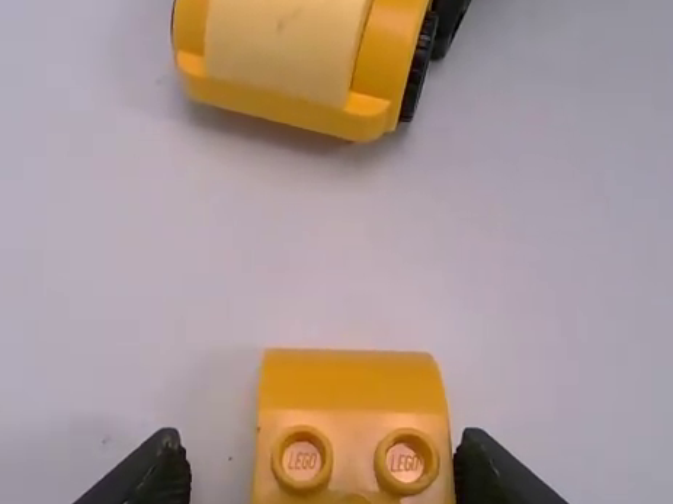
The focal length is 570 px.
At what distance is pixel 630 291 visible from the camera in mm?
131

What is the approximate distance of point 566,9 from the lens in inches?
6.96

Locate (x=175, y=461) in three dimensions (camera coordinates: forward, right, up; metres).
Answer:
(0.085, -0.025, -0.032)

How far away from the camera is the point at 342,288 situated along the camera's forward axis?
0.415 feet

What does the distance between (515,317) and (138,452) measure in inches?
3.26

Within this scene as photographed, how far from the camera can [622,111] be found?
157mm

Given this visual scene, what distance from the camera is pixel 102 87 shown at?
15.1cm

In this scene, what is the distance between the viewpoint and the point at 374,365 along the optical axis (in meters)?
0.098

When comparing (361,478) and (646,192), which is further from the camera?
(646,192)

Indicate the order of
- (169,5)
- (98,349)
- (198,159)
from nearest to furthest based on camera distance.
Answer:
(98,349)
(198,159)
(169,5)

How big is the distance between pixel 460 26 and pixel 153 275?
11.5 cm

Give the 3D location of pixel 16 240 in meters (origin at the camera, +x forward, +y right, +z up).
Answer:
(0.127, -0.074, 0.003)

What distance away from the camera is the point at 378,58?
121mm

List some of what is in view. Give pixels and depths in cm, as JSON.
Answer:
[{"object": "rounded orange block", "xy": [353, 404], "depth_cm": 9.0}]

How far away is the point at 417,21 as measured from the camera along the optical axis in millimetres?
121

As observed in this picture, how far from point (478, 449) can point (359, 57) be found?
3.19 inches

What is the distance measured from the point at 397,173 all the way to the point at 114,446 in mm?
89

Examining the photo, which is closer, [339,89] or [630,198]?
[339,89]
